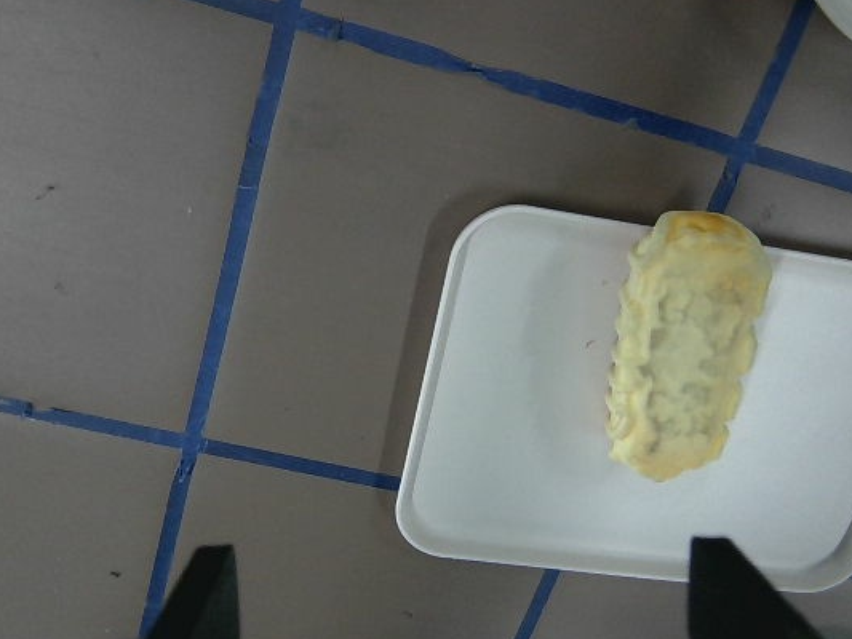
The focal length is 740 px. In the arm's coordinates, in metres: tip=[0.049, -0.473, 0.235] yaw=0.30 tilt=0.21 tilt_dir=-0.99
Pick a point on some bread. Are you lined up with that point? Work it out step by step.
Bread: pixel (692, 296)
Spot straight below the gripper: (396, 258)
Offset right in the image ≈ 0.136 m
Offset up in the image ≈ -0.011 m
Image right, in the arm's axes = (cos(yaw), sin(yaw)) = (cos(0.30), sin(0.30)) = (0.955, 0.296)
Image up, in the arm's axes = (-sin(yaw), cos(yaw)) = (-0.296, 0.955)
Move = offset right × image right + offset up × image up = 0.136 × (0.955, 0.296) + (-0.011) × (-0.296, 0.955) = (0.133, 0.030) m
New position = tip + move = (0.049, -0.473) + (0.133, 0.030) = (0.182, -0.443) m
Distance to move = √(0.133² + 0.030²) = 0.136 m
Lined up (within 0.02 m)? 0.136 ≥ 0.02, so no
